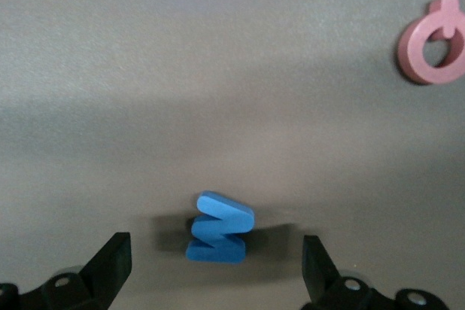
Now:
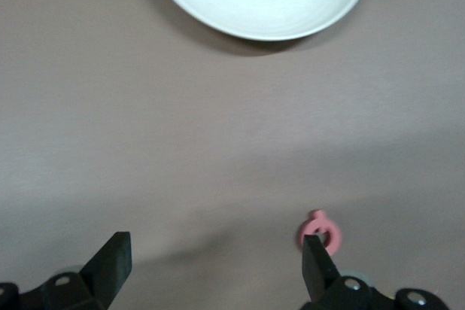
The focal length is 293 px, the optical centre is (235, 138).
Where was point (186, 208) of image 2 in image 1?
out of view
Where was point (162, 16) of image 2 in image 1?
out of view
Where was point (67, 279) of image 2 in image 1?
on the gripper
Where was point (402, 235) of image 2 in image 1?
out of view
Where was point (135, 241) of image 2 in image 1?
[127, 25]
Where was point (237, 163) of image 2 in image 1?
out of view
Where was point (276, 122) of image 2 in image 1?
out of view
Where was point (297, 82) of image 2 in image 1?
out of view
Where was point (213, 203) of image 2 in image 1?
out of view
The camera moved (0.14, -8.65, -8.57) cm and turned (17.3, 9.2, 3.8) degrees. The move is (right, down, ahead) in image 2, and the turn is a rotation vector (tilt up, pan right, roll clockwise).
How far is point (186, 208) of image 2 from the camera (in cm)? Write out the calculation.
Match in image 1: out of view, so can't triangulate
Depth by eye ≈ 23.2 cm
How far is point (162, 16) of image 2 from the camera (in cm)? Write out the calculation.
Match in image 1: out of view, so can't triangulate
Depth by eye ≈ 24.5 cm
